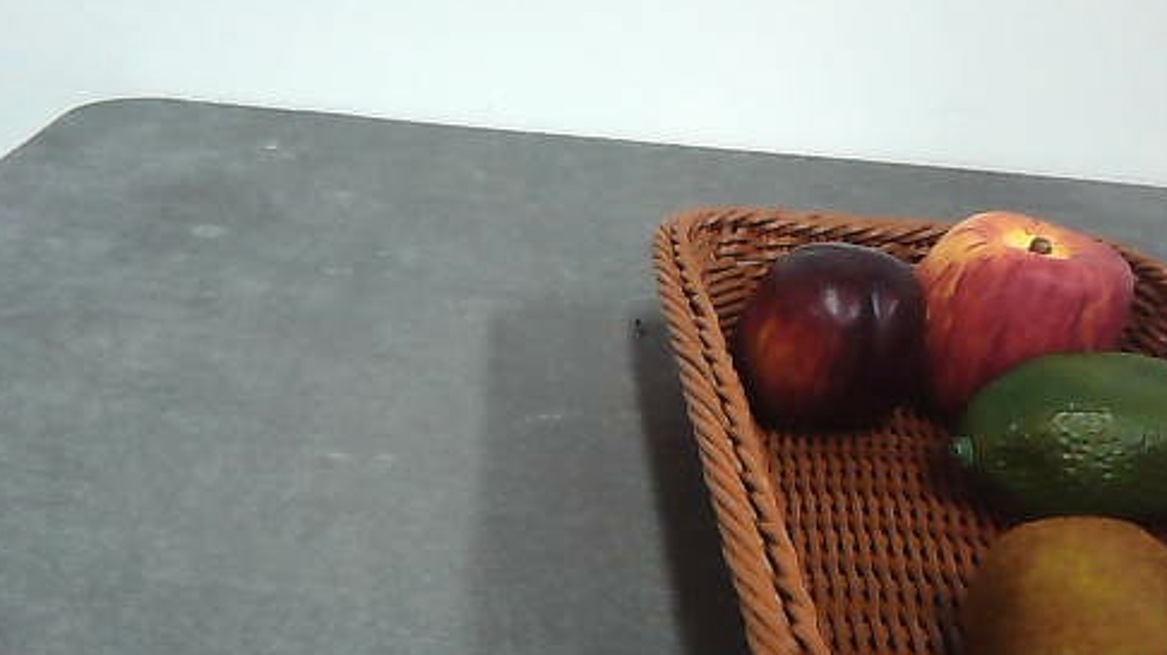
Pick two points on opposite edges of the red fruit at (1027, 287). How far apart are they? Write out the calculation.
Actual span ≈ 6.6 cm
Endpoints: (924, 330), (1115, 251)
Span in the image = √((1115 - 924)² + (330 - 251)²) = 207 px
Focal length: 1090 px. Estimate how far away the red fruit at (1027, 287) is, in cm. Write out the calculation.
Depth = focal length · actual span / span in the image = 1090 · 6.6 / 207 = 34.8 cm
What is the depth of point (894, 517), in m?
0.342
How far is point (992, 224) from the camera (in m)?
0.379
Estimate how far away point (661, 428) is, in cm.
39.6
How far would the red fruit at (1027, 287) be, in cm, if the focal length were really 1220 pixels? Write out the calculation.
Depth = focal length · actual span / span in the image = 1220 · 6.6 / 207 = 38.9 cm
